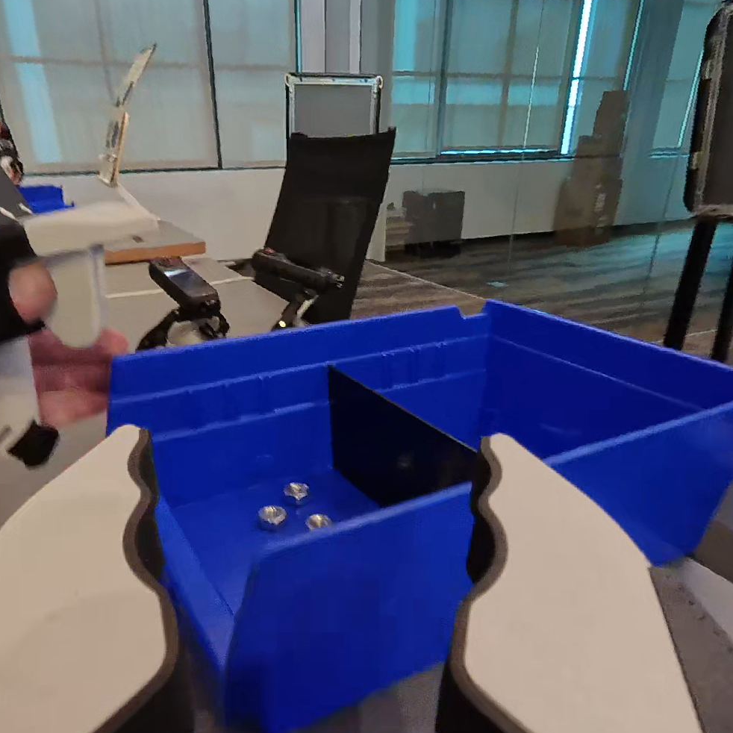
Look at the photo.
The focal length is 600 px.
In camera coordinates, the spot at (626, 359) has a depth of 37.8 cm.
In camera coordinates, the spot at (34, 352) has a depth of 31.3 cm.
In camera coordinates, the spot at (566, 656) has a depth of 7.3 cm.
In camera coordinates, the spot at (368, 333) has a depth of 41.9 cm.
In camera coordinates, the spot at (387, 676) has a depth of 23.6 cm.
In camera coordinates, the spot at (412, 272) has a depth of 513.4 cm.
